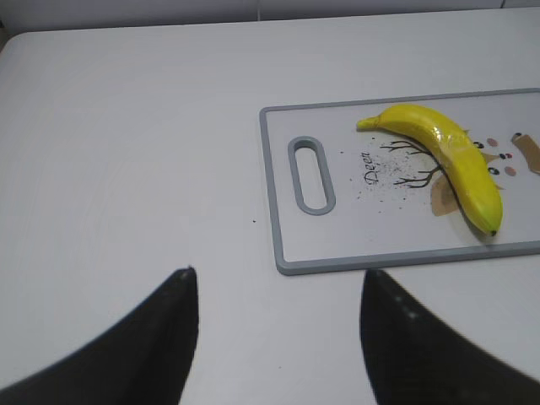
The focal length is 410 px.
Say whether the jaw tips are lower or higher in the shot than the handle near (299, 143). lower
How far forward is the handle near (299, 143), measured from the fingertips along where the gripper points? 365 millimeters
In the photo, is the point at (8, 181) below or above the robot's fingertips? above
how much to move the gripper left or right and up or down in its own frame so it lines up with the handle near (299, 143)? right: 26 millimeters, then down: 44 millimeters
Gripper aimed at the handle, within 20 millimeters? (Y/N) N
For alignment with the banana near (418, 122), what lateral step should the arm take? right: 155 millimeters
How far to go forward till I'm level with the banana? 350 millimeters
